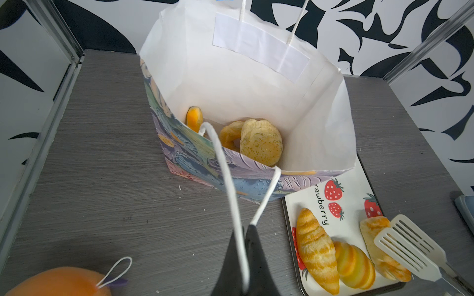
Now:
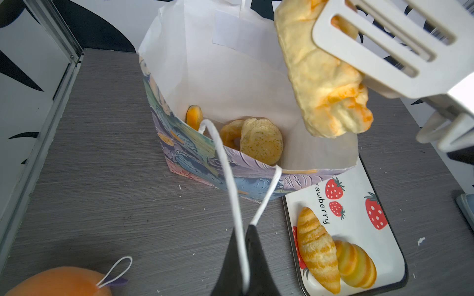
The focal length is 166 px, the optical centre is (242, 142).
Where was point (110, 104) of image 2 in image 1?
[110, 105]
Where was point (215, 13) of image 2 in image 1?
[215, 16]
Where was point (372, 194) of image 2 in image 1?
[371, 195]
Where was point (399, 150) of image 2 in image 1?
[397, 152]
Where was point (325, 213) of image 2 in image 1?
[324, 214]
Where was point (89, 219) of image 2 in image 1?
[89, 219]
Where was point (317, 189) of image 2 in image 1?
[316, 190]
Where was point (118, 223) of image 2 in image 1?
[118, 224]
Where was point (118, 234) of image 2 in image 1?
[118, 235]
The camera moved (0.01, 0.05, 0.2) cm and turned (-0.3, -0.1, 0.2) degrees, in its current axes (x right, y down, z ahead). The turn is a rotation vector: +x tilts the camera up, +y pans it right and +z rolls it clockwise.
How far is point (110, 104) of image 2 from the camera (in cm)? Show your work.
Same point in image 1: (110, 105)
Lens distortion: small
With the camera's turn undone = (110, 105) rotated by (0.3, 0.1, -0.2) degrees = (110, 105)
Parallax in y = 105 - 104 = 1 px, too small to triangulate
Depth by eye ~ 40.0 cm
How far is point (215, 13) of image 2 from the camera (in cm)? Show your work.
Same point in image 1: (215, 16)
Lens distortion: small, but non-square pixels can throw off triangulation
Depth by eye ~ 21.3 cm
